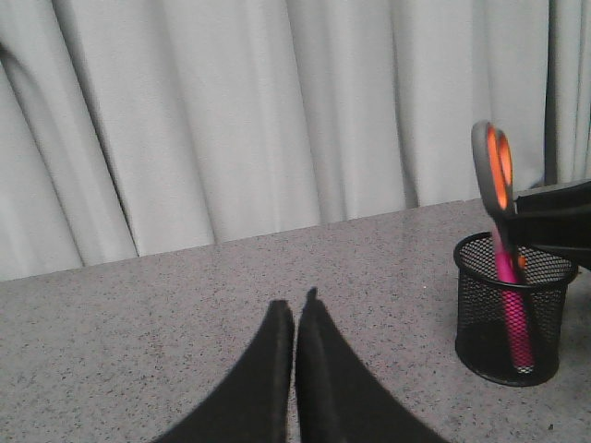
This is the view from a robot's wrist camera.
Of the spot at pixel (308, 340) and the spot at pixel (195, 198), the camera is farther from the spot at pixel (195, 198).
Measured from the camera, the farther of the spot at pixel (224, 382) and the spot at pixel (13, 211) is the spot at pixel (13, 211).
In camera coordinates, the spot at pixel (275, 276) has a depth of 21.8 in.
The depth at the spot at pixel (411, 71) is 24.9 in.
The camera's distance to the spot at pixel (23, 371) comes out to 17.5 in.
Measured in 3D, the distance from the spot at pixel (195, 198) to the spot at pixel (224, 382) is 22.2 in.
